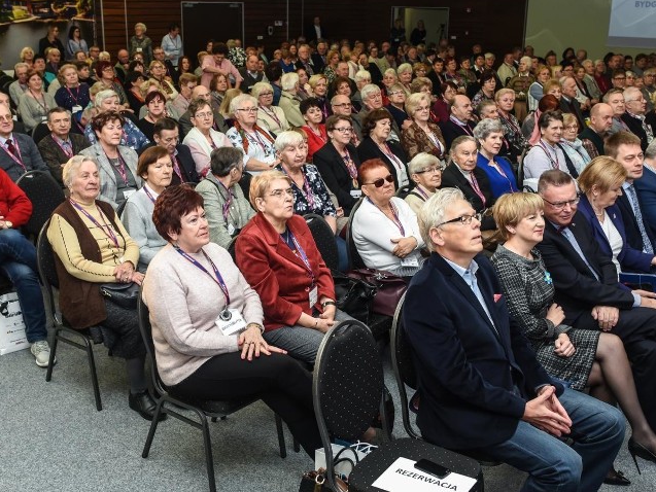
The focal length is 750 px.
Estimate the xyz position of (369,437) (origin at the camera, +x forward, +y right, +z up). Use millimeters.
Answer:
(3165, 173, -809)

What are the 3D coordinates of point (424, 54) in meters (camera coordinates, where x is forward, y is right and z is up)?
(15.22, 1.96, 3.89)

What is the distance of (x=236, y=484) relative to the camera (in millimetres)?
3060

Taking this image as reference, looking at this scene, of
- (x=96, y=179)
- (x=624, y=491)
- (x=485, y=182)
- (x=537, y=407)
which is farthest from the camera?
(x=485, y=182)

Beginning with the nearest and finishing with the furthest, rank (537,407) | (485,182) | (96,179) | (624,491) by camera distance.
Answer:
(537,407), (624,491), (96,179), (485,182)

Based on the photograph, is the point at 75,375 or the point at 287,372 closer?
the point at 287,372

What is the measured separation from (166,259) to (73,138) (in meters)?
3.38

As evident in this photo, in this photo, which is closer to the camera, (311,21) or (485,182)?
(485,182)

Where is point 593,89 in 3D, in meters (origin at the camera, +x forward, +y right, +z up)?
(11.72, 4.11, 2.43)

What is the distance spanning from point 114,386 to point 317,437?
1.40 meters

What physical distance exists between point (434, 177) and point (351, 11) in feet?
47.9

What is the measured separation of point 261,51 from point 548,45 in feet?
20.8

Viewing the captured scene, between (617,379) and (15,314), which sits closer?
(617,379)

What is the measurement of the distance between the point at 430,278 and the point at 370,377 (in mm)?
410

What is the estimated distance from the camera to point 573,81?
350 inches

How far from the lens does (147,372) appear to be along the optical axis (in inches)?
158

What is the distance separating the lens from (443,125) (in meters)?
6.86

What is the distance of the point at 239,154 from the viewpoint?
13.7ft

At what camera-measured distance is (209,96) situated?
7.39 meters

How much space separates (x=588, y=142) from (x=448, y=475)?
15.2 feet

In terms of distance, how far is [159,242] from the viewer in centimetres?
397

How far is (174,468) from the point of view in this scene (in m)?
3.14

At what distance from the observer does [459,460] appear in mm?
2382
